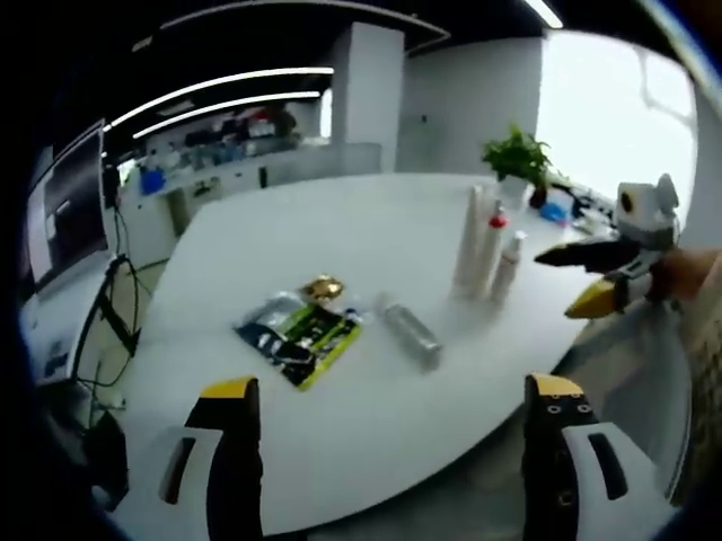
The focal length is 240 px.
Out of the surface at x=368, y=307 and the surface at x=223, y=267, which is closer in? Tell me briefly. Answer: The surface at x=368, y=307, I think.
Estimate depth: the surface at x=564, y=237. Tell me briefly. Answer: 0.68m or so.
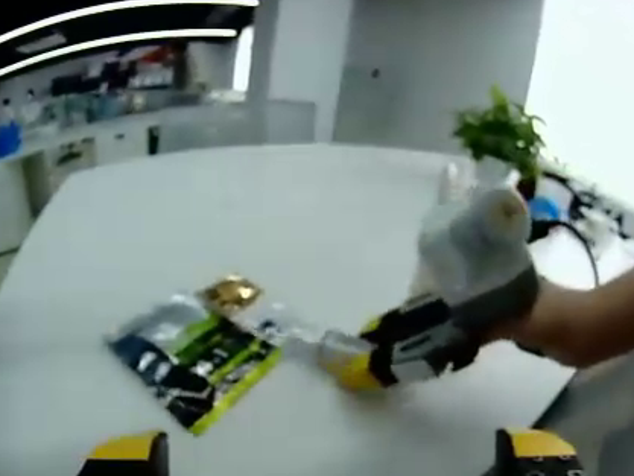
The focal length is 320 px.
Out of the surface at x=520, y=314 and the surface at x=183, y=412, which is closer in? Tell me briefly. Answer: The surface at x=520, y=314, I think.
Estimate depth: the surface at x=411, y=250. Tell me briefly. Answer: 0.52m or so.
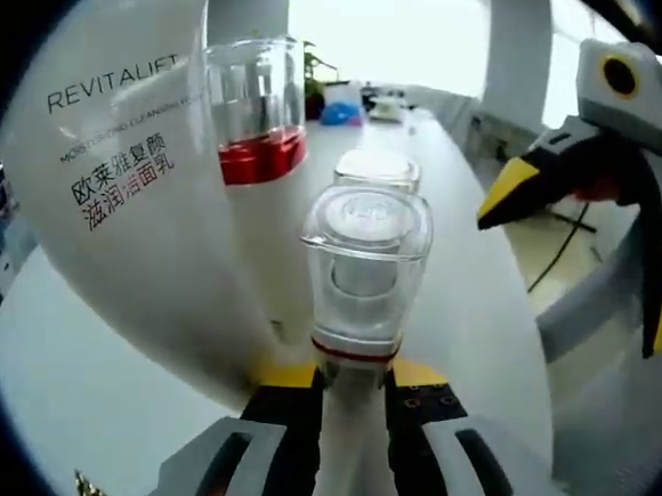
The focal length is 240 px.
Out of the surface at x=517, y=343 and the surface at x=333, y=145, which is closer in? Tell me briefly. Answer: The surface at x=517, y=343, I think.
Estimate depth: the surface at x=497, y=227. Tell me briefly. Answer: 0.26m or so.
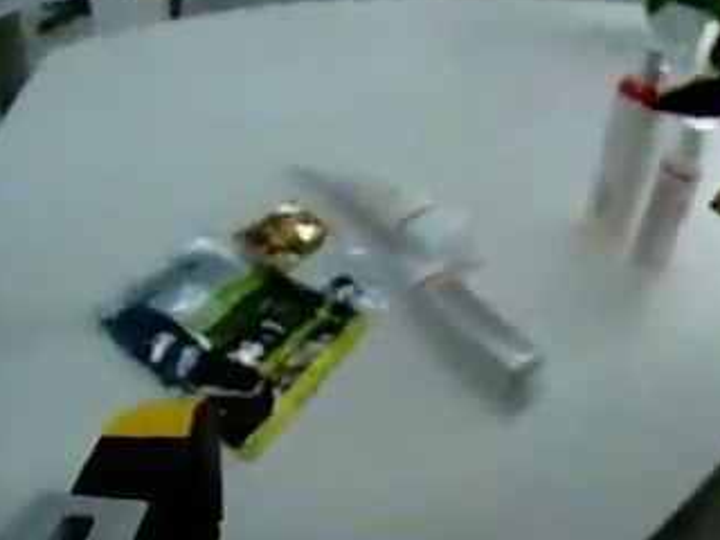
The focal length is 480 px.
Out of the surface at x=372, y=392 and the surface at x=280, y=284, which is closer in? Tell me briefly. Answer: The surface at x=372, y=392, I think.
Estimate depth: the surface at x=228, y=538. Tell me briefly. Answer: 0.20m or so.
